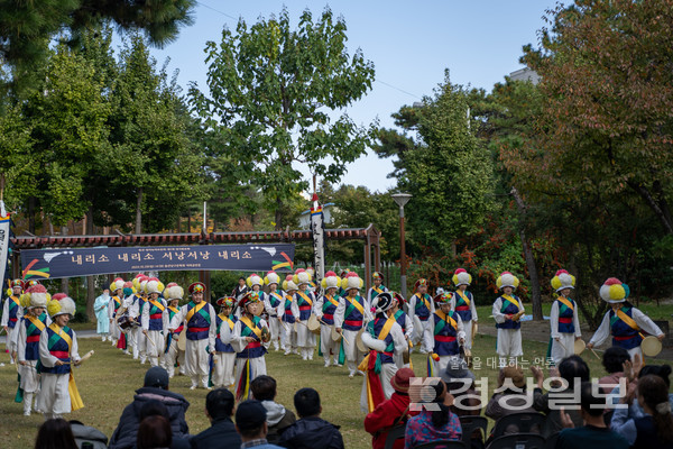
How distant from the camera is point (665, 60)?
14.1 meters

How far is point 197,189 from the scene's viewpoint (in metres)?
31.7

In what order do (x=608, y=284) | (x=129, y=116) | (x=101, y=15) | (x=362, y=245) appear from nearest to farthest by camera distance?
(x=101, y=15)
(x=608, y=284)
(x=129, y=116)
(x=362, y=245)

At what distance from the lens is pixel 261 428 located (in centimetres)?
455

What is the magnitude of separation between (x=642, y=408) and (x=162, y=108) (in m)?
28.4

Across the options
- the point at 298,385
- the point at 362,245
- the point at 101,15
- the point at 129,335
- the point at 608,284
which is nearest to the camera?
the point at 101,15

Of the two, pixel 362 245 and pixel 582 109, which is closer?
pixel 582 109

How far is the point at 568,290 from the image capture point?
12461 mm

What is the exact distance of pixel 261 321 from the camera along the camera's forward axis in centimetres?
1126

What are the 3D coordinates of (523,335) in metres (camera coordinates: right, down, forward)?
(5.73, 3.39, 20.80)

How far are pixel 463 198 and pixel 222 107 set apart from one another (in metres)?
11.5

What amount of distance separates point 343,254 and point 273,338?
50.3 feet

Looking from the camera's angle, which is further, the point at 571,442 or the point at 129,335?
the point at 129,335

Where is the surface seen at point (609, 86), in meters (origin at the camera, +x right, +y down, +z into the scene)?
(5.60, -2.82, 13.91)

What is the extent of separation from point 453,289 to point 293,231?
442 inches

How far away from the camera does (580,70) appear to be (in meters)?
14.7

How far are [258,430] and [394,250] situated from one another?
3111 centimetres

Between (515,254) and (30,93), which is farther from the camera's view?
(515,254)

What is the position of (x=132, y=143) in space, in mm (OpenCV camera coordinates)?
(-8900, -3555, 29625)

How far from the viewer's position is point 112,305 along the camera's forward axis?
21594 millimetres

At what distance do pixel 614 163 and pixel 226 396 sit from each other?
11.7 meters

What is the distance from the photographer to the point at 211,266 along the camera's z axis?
22.0 m

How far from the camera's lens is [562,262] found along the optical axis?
2706 centimetres
